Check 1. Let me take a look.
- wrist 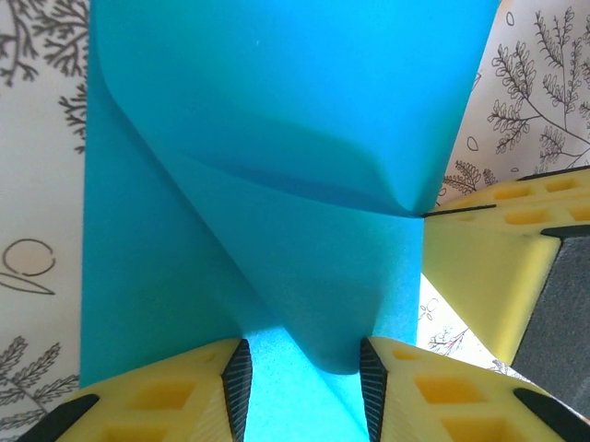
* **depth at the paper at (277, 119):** 79 millimeters
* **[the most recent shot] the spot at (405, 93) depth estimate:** 94 millimeters
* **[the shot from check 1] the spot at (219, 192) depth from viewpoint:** 77 millimeters
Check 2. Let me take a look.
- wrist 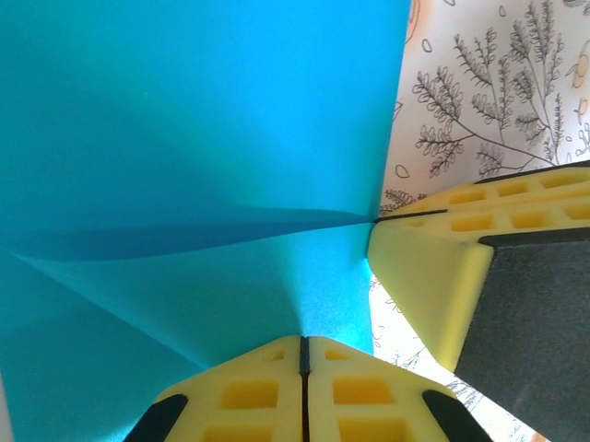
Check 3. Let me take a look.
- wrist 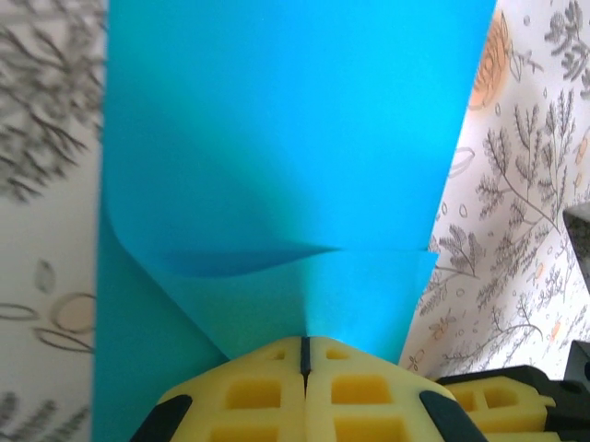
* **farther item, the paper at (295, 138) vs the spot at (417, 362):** the spot at (417, 362)
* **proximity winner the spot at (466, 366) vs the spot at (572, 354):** the spot at (572, 354)
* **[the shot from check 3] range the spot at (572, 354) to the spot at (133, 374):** 159 millimeters
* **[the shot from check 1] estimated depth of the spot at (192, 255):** 79 millimeters
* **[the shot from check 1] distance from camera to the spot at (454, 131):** 108 millimeters
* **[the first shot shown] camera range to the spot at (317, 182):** 89 millimeters
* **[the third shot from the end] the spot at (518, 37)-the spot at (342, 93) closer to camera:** the spot at (342, 93)
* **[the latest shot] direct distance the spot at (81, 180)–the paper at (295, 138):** 41 millimeters
